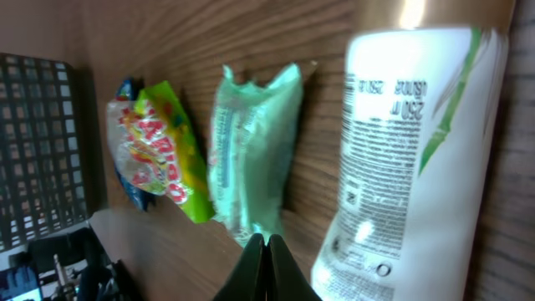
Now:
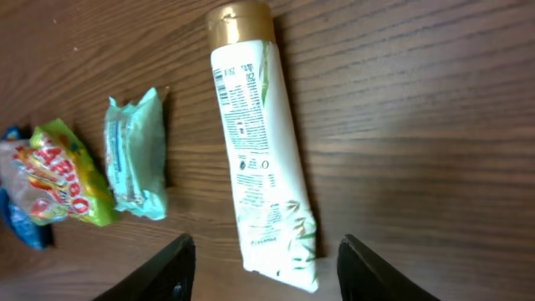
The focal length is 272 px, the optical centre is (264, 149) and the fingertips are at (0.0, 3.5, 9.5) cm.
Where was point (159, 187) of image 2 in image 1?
[274, 219]
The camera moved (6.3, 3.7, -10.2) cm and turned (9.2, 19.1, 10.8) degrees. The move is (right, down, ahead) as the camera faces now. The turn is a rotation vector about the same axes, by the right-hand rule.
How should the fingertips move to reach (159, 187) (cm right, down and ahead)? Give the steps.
In image 1: (274, 219)
Lens distortion: small
Corrected for the turn = (274, 219) rotated by (-9.2, -19.1, -10.8) degrees = (198, 277)
Shift in y = 277 - 187 = 90 px
Pixels from centre = 277 - 149 = 128 px
Depth = (focal length * move down - pixels from centre * move ahead) / shift = (272 * 3.7 - 128 * (-10.2)) / 90 = (1006.4 - (-1305.6)) / 90 = 2312 / 90 = 25.7 cm
Right of the camera ≈ -10.1 cm
Down from the camera ≈ 3.7 cm
Offset = (right, down, depth) - fingertips = (-10.1, 3.7, 25.7) - (0.0, 3.5, 9.5) = (-10.1, 0.2, 16.2) cm
Between the fingers? no
